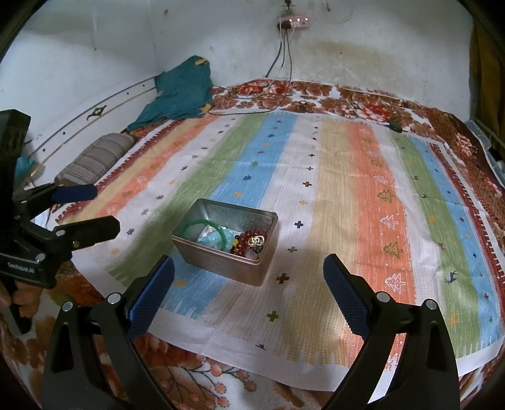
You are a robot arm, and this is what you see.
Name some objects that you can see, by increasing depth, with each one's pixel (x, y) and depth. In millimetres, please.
metal rectangular tin: [240, 218]; 323 mm
grey striped pillow: [101, 155]; 602 mm
teal cloth: [183, 90]; 884 mm

